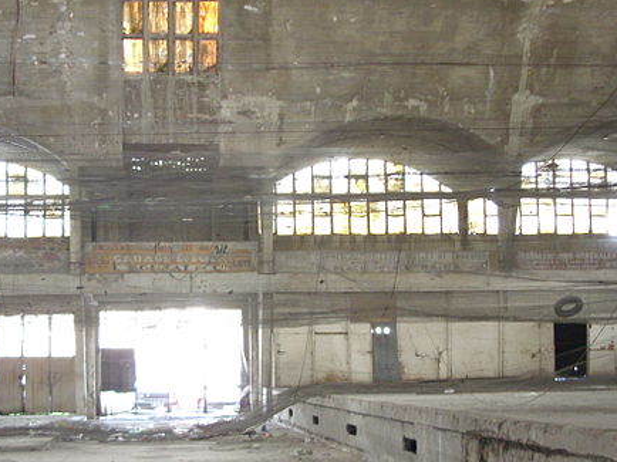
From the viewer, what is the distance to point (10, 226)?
2188 cm

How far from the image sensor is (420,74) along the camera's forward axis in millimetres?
19189

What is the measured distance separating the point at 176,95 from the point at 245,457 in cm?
879

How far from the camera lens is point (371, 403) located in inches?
458

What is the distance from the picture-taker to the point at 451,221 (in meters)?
23.4

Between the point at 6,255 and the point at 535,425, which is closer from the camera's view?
the point at 535,425

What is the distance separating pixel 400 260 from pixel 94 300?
7.56 m

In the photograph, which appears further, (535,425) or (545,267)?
(545,267)

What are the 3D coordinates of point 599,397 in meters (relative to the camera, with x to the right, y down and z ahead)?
(3.73, 2.16, 11.30)

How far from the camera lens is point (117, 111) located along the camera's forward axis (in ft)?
61.5

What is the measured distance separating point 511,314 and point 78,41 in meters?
10.3

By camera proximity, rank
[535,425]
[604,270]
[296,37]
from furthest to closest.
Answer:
[604,270]
[296,37]
[535,425]

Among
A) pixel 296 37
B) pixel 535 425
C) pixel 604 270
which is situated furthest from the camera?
pixel 604 270

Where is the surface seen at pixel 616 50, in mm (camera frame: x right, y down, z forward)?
(6483, -3797, 19123)

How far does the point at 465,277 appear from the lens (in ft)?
69.9

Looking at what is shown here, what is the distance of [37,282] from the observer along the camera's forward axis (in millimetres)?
20018

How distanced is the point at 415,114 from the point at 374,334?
237 inches

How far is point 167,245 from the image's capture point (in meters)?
20.8

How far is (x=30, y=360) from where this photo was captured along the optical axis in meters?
22.0

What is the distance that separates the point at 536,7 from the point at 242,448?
10778 millimetres

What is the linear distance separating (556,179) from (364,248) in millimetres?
5469

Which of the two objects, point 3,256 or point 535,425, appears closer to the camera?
point 535,425

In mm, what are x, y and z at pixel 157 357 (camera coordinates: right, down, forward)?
(-4086, 3414, 22741)
